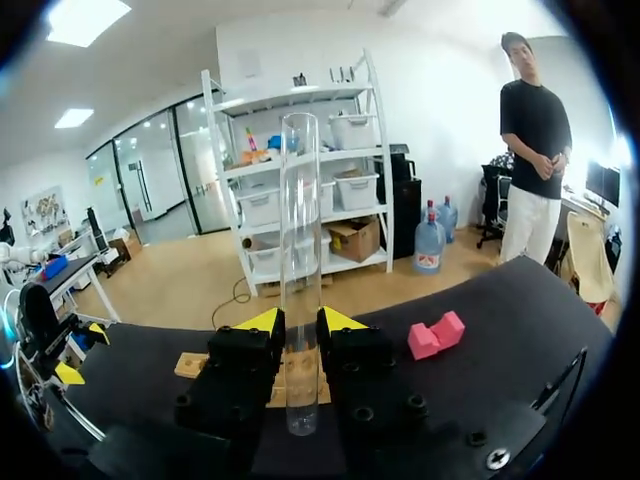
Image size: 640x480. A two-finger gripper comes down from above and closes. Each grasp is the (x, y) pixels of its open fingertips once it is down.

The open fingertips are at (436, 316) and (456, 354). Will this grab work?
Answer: Yes

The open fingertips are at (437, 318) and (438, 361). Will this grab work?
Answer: Yes

